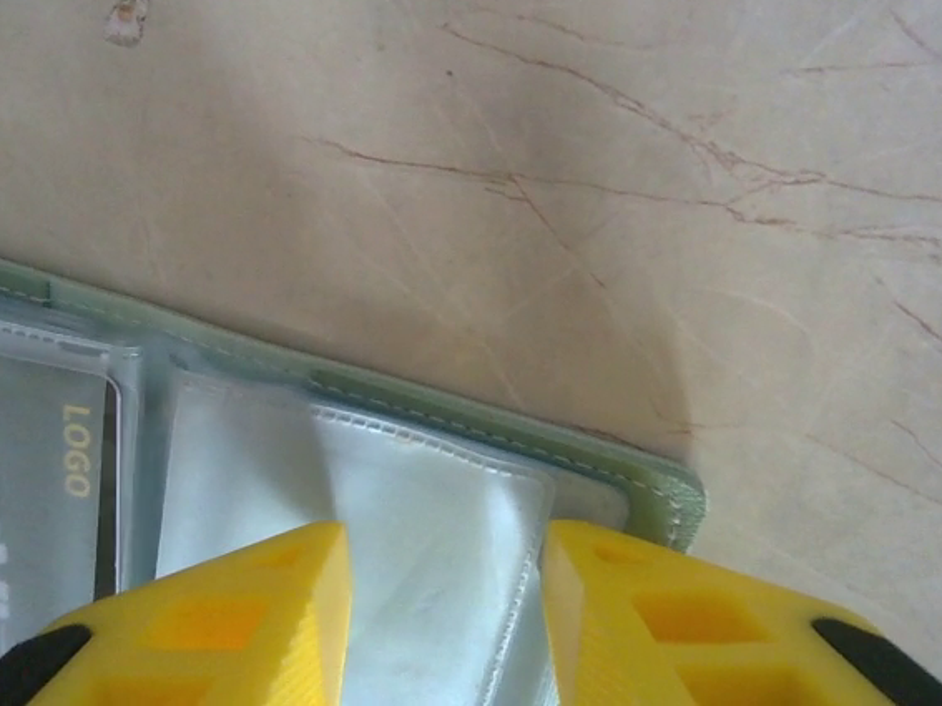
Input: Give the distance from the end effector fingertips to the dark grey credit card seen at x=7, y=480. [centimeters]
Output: roughly 6.7 cm
